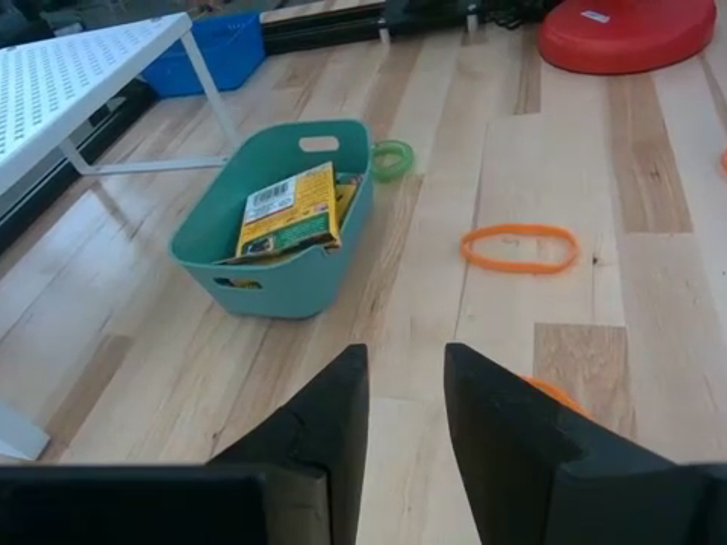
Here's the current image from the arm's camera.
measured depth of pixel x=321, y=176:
352 millimeters
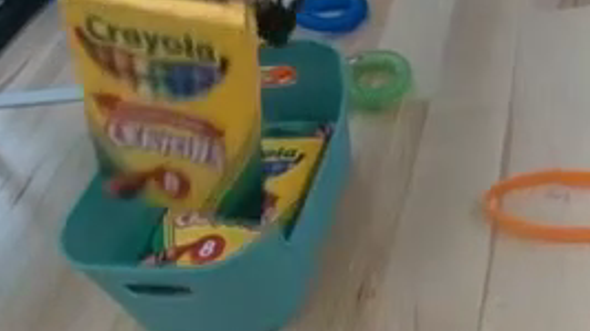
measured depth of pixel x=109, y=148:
289 millimeters
